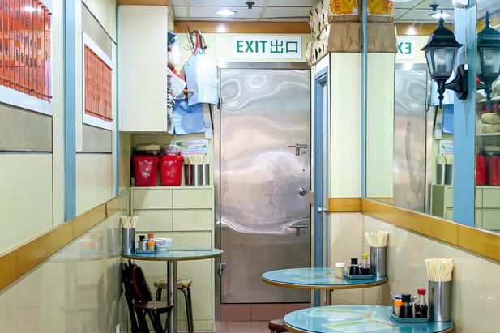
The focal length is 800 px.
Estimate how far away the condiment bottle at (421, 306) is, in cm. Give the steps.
Edge pixels: (420, 288), (421, 319)
Real size ≈ 15.4 cm
Size in pixels = √((421 - 420)² + (319 - 288)²) = 31 px
Depth = focal length × real size / size in pixels = 800 × 15.4 / 31 = 397.4 cm
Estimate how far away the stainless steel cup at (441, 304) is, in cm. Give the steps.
Edge pixels: (440, 281), (440, 322)
Real size ≈ 20.8 cm
Size in pixels = 322 - 281 = 41 px
Depth = focal length × real size / size in pixels = 800 × 20.8 / 41 = 405.9 cm
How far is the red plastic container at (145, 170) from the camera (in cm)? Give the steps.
Edge pixels: (146, 153), (146, 187)
Real size ≈ 33.0 cm
Size in pixels = 187 - 153 = 34 px
Depth = focal length × real size / size in pixels = 800 × 33.0 / 34 = 776.5 cm
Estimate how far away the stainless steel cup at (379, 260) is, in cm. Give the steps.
Edge pixels: (379, 246), (379, 279)
Real size ≈ 22.0 cm
Size in pixels = 279 - 246 = 33 px
Depth = focal length × real size / size in pixels = 800 × 22.0 / 33 = 533.3 cm
